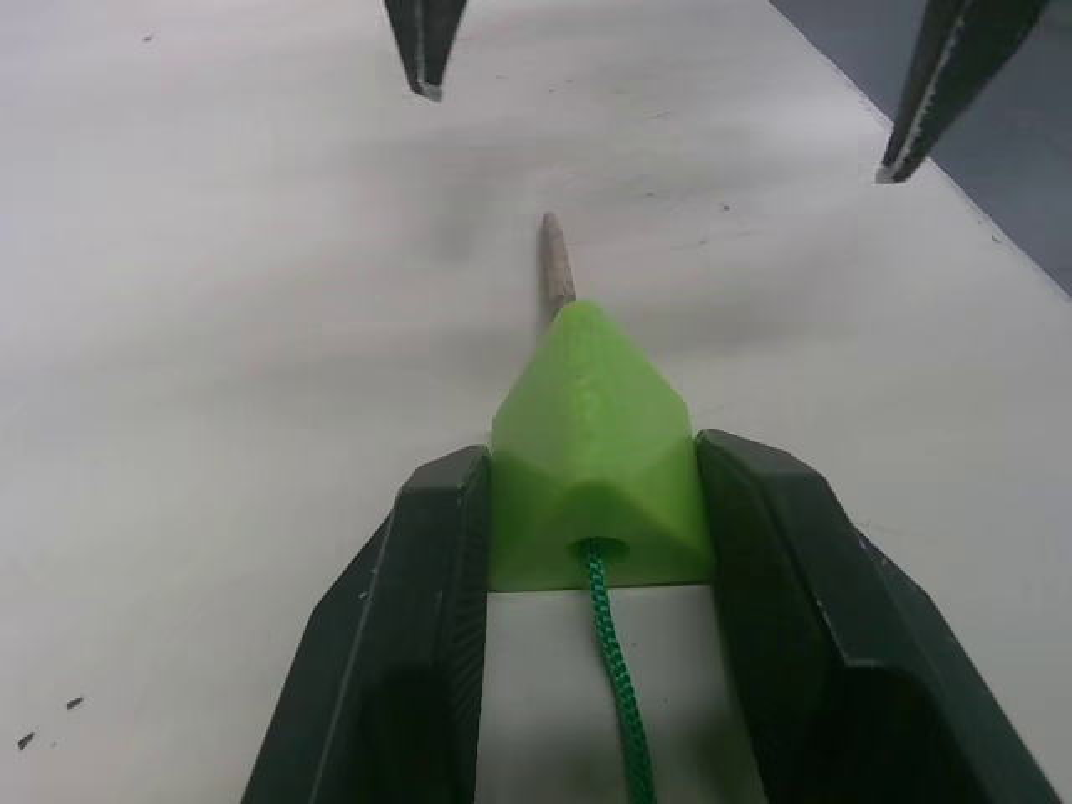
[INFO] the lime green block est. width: 2.9 centimeters
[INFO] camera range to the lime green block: 8.0 centimeters
